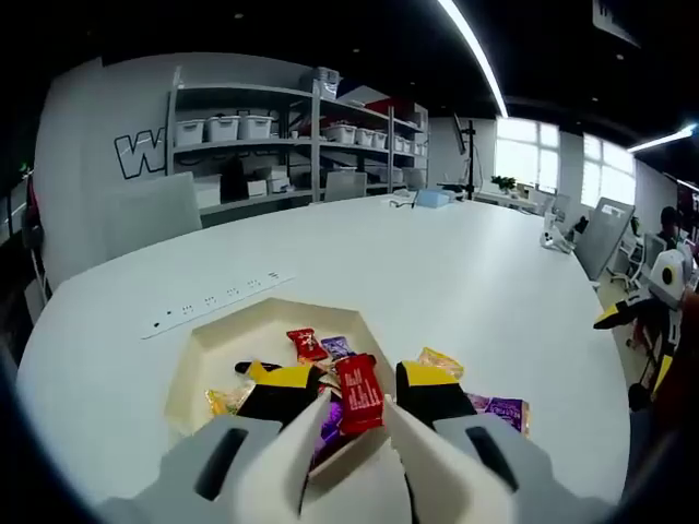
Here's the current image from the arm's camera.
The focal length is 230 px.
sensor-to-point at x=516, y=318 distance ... 26.9 cm
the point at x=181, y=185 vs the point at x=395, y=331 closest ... The point at x=395, y=331
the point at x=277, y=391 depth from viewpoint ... 7.8 cm
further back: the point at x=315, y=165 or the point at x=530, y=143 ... The point at x=530, y=143
